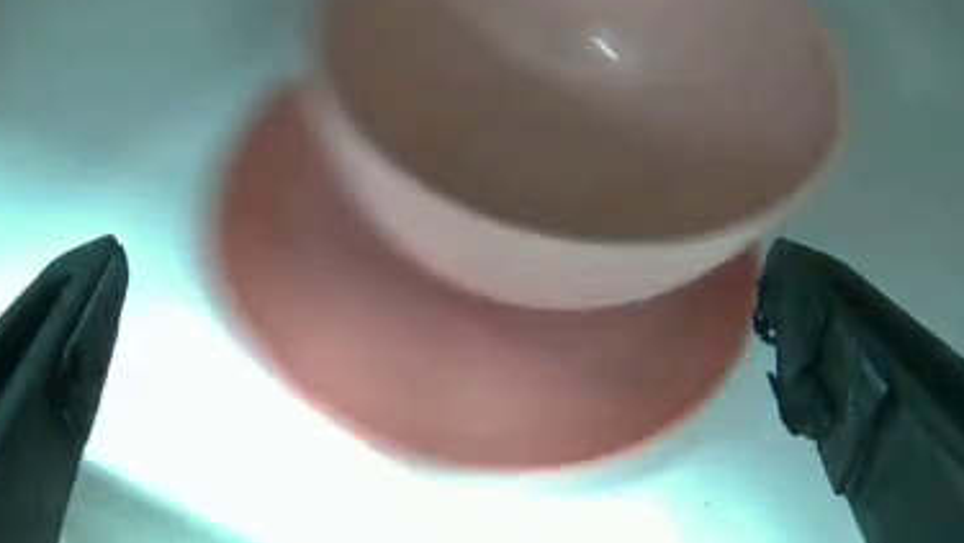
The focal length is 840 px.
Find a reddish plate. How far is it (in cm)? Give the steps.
Location: (474, 384)
Opposite edges: (217, 225), (706, 400)
Size in the image = sqrt((706 - 217)**2 + (400 - 225)**2) = 519 px
Physical size ~ 15.1 cm
Distance = focal length * physical size / size in the image = 840 * 15.1 / 519 = 24.4 cm
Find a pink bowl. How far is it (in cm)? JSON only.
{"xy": [577, 93], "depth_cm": 27.6}
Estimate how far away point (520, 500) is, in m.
0.230
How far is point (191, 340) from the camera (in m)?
0.252
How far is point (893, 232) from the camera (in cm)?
27.5
